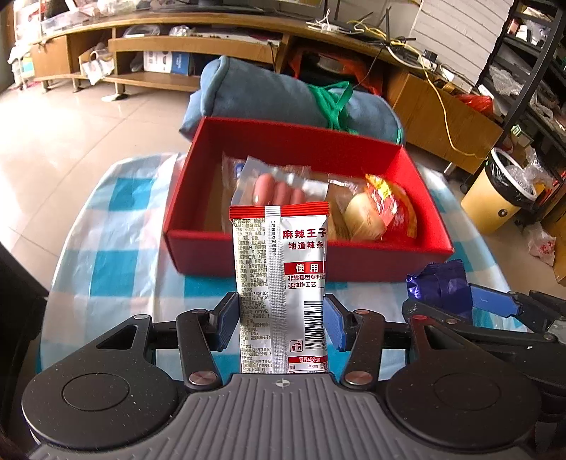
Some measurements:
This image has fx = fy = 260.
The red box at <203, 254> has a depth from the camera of 219 mm.
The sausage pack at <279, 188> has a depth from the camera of 246 mm.
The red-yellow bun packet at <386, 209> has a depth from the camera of 269 mm.
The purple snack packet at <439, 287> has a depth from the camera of 165 mm.
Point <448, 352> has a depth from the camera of 63 mm.
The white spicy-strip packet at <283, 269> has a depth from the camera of 150 mm.
